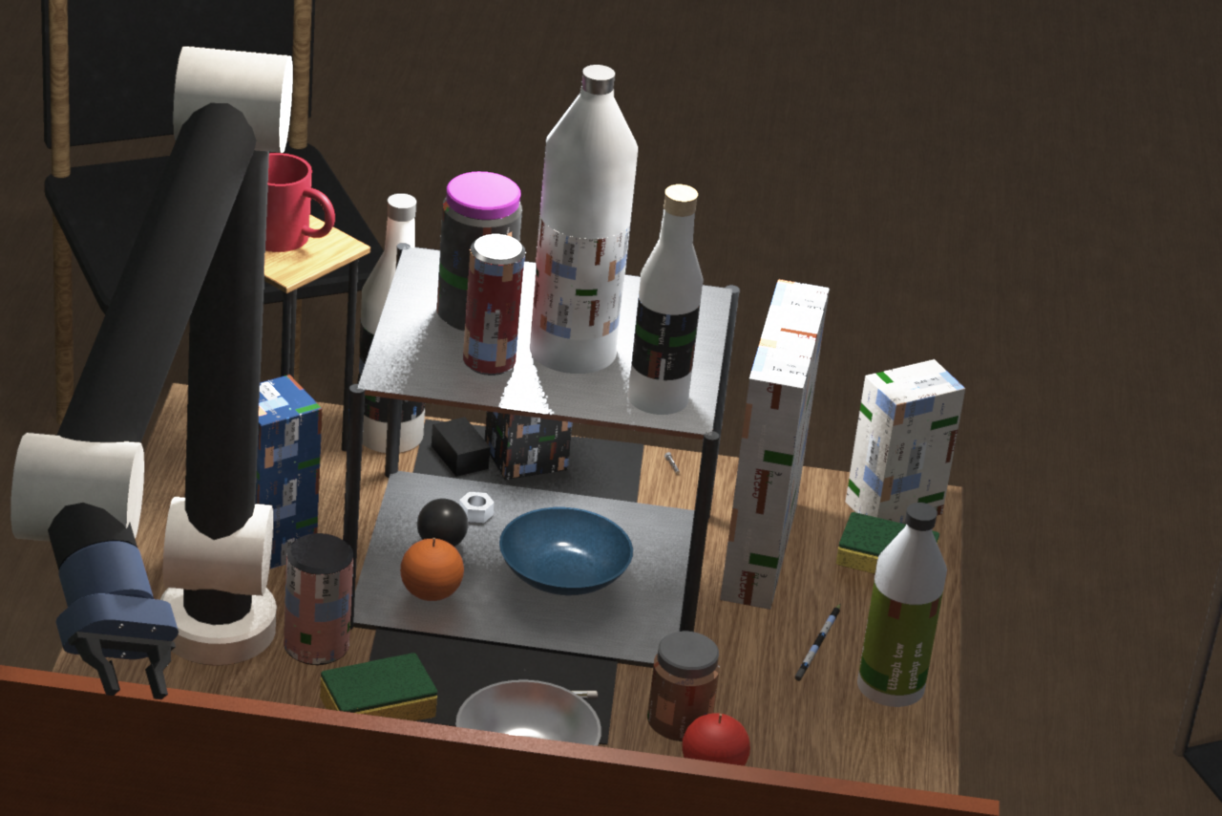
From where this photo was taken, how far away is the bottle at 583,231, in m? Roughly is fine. It's about 2.9 meters away.
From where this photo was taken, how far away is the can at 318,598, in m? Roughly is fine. It's about 2.9 meters away.
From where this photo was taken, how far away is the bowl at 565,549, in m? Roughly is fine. It's about 3.2 meters away.
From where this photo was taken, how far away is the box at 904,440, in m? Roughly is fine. It's about 3.2 meters away.
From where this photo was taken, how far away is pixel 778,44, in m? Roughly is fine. It's about 6.2 meters away.
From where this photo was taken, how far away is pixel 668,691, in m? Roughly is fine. It's about 2.9 meters away.
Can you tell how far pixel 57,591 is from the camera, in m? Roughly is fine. Estimated at 4.5 meters.
